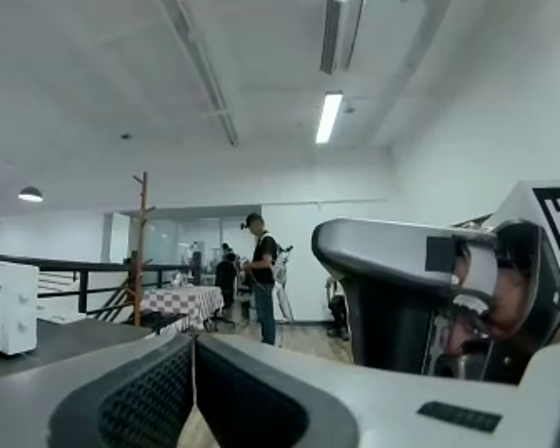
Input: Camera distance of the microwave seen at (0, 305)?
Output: ~0.36 m
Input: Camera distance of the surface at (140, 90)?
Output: ~3.06 m
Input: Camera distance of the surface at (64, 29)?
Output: ~1.67 m
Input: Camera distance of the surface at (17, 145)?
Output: ~3.17 m
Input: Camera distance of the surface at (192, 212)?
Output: ~5.07 m
